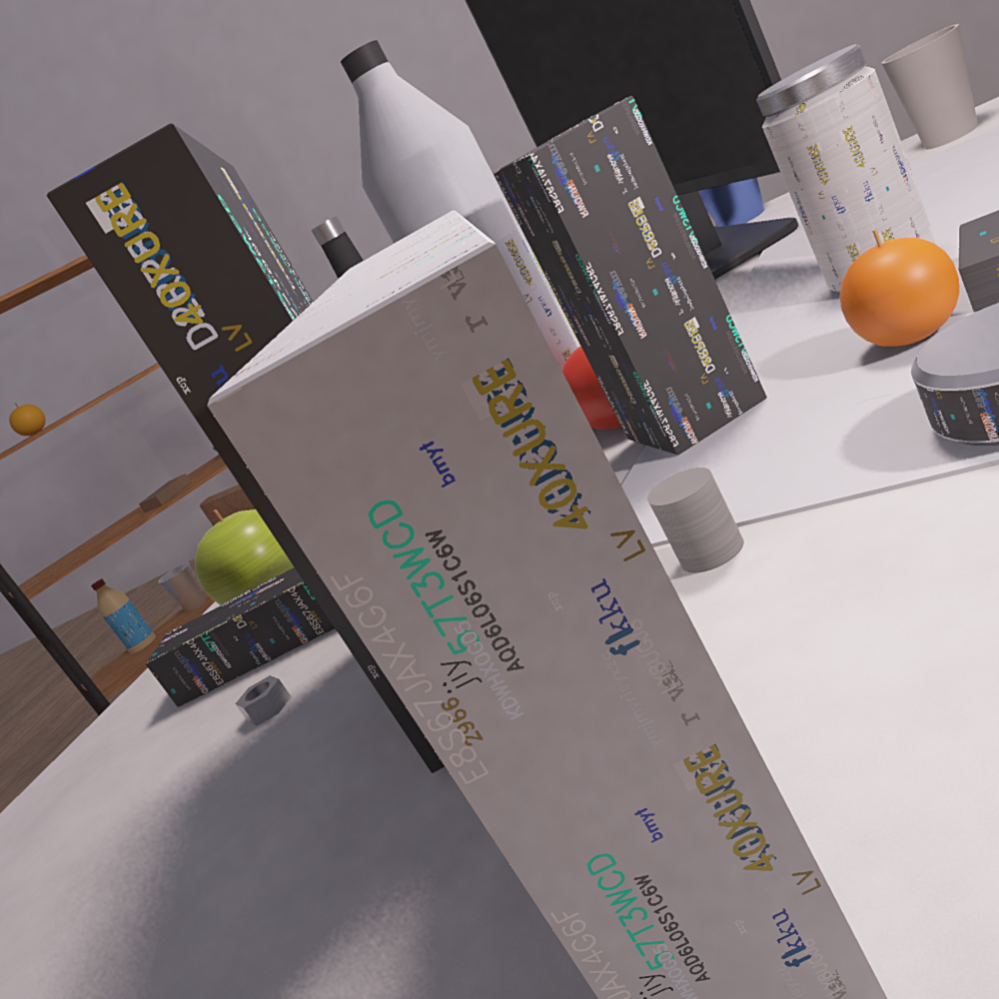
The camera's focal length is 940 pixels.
The monitor at pixel (670, 80) sits 843 mm from the camera.
The box at pixel (632, 280) and the jar at pixel (842, 160) sit about 198 mm from each other.
Of the jar at pixel (842, 160) and the box at pixel (632, 280), the one farther from the camera is the jar.
From the viewpoint of this photo, pixel (805, 537) is 418 mm away.
